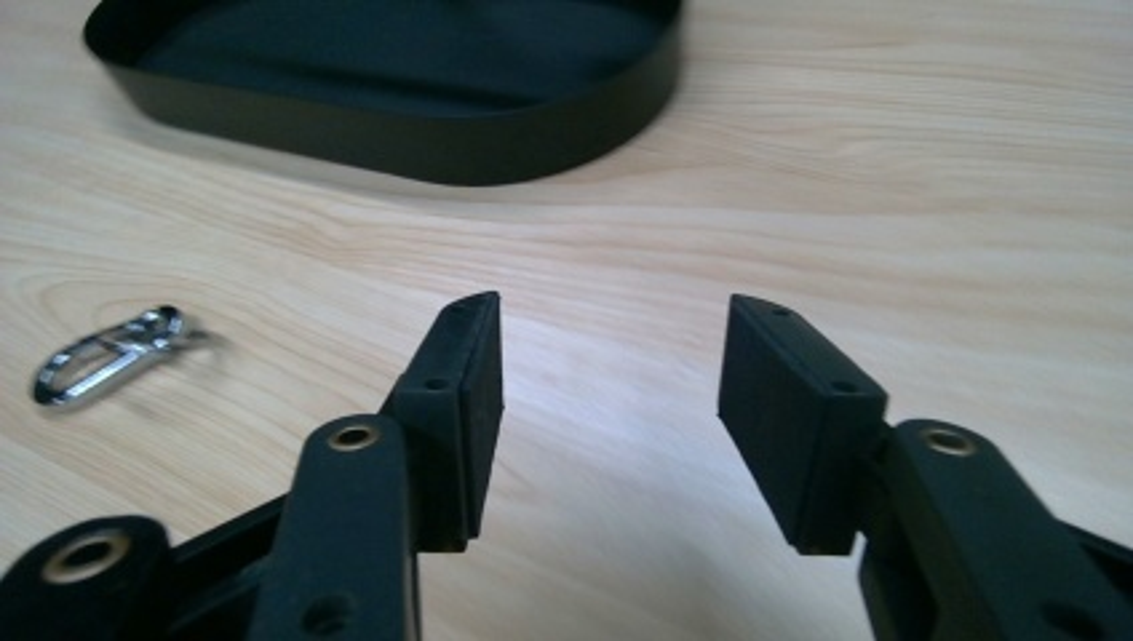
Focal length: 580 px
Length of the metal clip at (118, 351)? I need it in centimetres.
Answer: 4.8
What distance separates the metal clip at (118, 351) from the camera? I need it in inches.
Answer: 7.1
